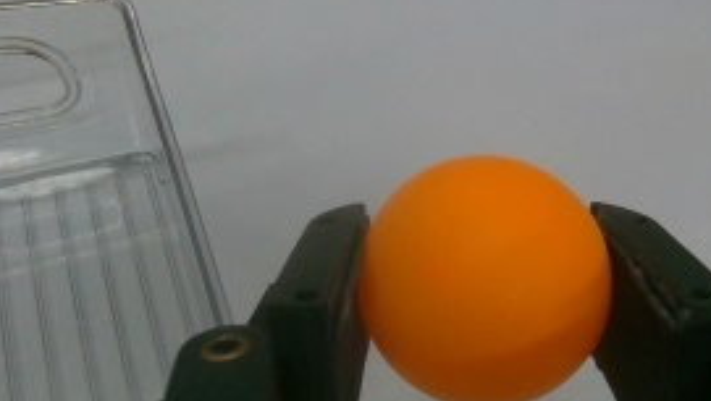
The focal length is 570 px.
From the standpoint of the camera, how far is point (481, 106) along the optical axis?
0.26m

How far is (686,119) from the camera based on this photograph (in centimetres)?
27.7

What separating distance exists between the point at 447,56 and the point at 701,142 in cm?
13.6

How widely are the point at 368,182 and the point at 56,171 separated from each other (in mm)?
114

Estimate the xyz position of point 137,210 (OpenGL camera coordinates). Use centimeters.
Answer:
(-7.7, -0.4, -21.5)

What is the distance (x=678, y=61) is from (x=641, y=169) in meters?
0.09

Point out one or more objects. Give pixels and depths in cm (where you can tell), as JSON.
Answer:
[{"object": "clear plastic box", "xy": [24, 203]}, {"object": "orange ball", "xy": [484, 281], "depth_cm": 6.7}]

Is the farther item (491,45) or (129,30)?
(491,45)

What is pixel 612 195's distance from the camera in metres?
0.25

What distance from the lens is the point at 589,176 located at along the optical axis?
0.819 feet

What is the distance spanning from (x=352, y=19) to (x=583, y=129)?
12.4 cm

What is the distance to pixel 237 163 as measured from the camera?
0.756 ft

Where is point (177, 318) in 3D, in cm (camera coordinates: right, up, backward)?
(-5.8, -3.9, -19.6)

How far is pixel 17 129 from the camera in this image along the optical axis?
22.5cm

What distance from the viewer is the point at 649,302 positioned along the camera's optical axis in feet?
0.20

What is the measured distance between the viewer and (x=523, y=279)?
0.07 metres

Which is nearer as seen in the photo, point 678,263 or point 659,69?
point 678,263

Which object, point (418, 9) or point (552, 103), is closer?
point (552, 103)
